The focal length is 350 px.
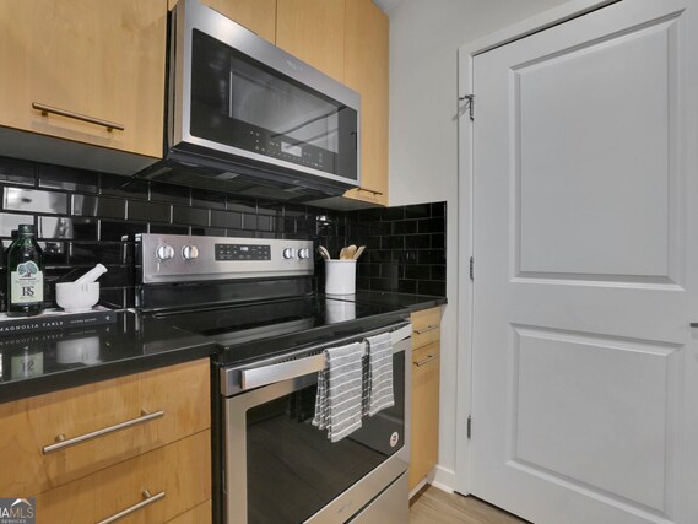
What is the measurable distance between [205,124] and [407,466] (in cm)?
149

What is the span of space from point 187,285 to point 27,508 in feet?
2.65

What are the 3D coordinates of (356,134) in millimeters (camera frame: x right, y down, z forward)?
(34, -590, 1625)

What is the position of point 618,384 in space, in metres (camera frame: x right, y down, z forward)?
(1.01, 0.46, 1.31)

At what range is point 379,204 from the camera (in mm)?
1896

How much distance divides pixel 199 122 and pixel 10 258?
634mm

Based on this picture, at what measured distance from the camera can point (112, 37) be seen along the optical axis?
3.06ft

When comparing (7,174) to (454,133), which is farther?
(454,133)

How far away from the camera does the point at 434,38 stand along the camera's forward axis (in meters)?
1.78

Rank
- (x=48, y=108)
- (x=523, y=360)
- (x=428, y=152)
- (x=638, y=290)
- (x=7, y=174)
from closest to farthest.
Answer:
(x=48, y=108)
(x=7, y=174)
(x=638, y=290)
(x=523, y=360)
(x=428, y=152)

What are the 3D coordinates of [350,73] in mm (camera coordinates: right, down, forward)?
(6, -897, 1668)

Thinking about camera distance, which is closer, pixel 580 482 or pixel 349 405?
pixel 349 405

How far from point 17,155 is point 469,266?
1695mm

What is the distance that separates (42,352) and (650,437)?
1.84 meters

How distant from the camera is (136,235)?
1.24 meters

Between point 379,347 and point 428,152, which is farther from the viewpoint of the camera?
point 428,152

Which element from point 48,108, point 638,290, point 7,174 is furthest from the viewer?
point 638,290

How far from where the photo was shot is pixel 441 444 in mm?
1756

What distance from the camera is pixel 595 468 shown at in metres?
1.35

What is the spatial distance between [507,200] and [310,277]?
1010 mm

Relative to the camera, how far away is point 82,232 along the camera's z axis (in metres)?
1.15

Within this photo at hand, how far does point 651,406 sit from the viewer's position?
125 centimetres

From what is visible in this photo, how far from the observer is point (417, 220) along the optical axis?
186 centimetres
